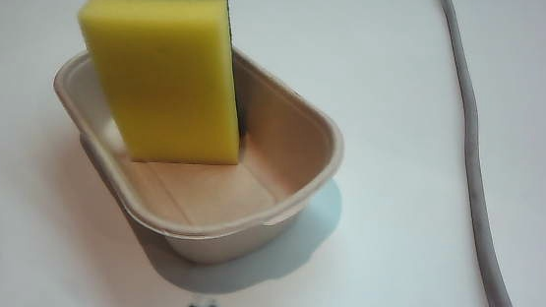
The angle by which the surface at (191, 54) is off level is 85 degrees.
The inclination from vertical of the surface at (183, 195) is 90 degrees.
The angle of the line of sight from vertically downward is 47 degrees.
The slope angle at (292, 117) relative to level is 76 degrees.
